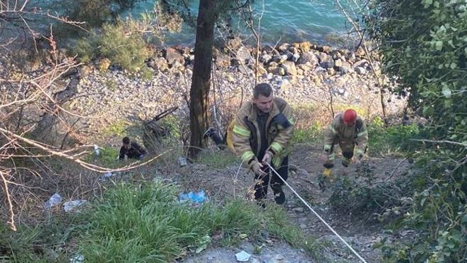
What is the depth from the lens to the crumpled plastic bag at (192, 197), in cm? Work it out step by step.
Edges: (179, 199), (206, 196)
Physical size parallel to the image plane ~ 25.7 cm
Apparent size = sqrt((206 - 179)**2 + (199 - 196)**2) = 27 px
Focal length ~ 560 px
Depth = focal length * physical size / apparent size = 560 * 25.7 / 27 = 533.0 cm
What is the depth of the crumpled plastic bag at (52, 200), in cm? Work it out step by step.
Edges: (45, 208), (60, 196)
Physical size parallel to the image plane ~ 18.5 cm
Apparent size = sqrt((60 - 45)**2 + (208 - 196)**2) = 19 px
Depth = focal length * physical size / apparent size = 560 * 18.5 / 19 = 545.3 cm
